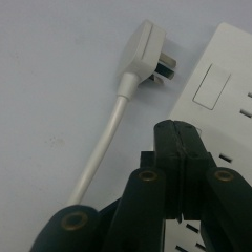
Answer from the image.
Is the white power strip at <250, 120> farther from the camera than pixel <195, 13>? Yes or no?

No.

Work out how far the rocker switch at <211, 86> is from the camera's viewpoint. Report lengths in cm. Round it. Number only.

14

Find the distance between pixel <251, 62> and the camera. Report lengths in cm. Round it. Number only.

14

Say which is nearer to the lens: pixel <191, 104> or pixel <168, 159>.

pixel <168, 159>

